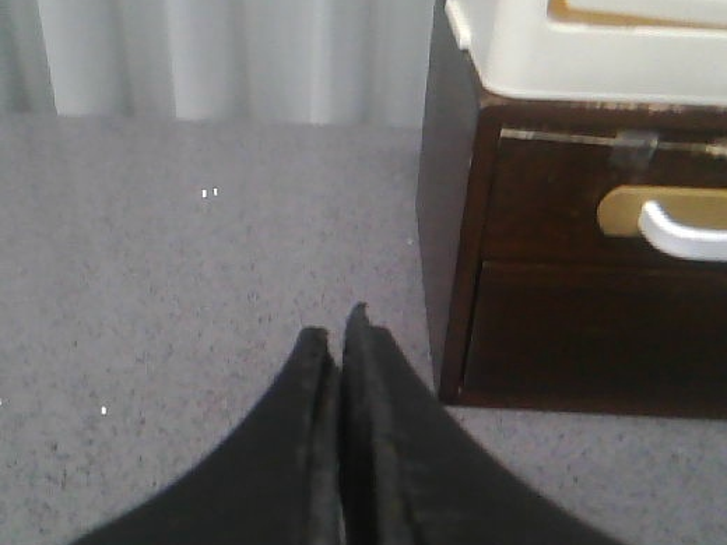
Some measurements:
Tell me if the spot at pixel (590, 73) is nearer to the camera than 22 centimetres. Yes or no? no
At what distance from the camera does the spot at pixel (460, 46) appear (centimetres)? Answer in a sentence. The camera is separated from the spot at pixel (460, 46) by 39.0 centimetres.
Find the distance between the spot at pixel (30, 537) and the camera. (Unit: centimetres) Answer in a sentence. The range from the camera to the spot at pixel (30, 537) is 36.3 centimetres.
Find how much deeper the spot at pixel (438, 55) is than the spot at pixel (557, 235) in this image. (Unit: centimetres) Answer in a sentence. The spot at pixel (438, 55) is farther from the camera than the spot at pixel (557, 235) by 14.3 centimetres.
